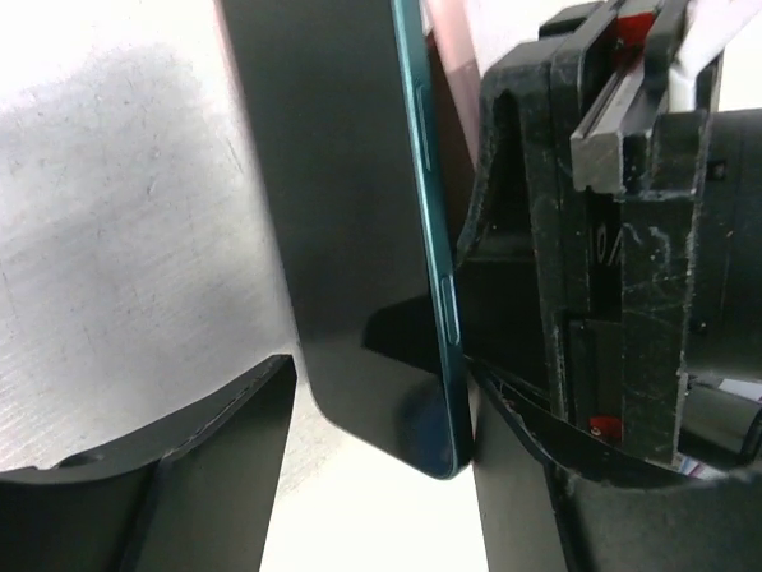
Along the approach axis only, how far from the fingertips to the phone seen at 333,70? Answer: The phone seen at 333,70 is 38 mm ahead.
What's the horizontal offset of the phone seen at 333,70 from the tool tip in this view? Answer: Maybe 10 mm to the left.
